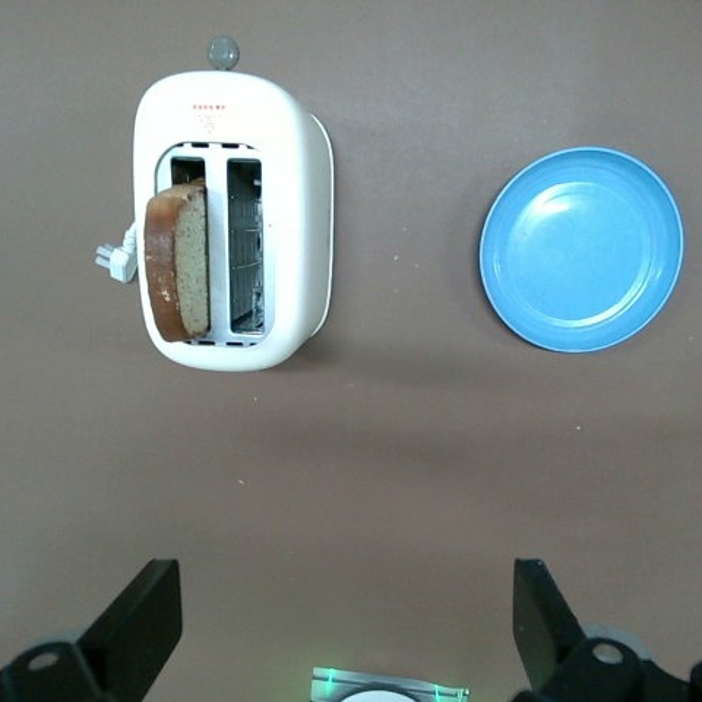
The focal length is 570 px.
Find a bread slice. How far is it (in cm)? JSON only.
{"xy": [177, 212], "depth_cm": 36.2}
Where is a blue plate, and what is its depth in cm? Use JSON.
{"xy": [582, 230], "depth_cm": 56.2}
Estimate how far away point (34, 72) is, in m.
0.549
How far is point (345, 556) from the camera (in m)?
0.660
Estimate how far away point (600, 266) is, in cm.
56.9
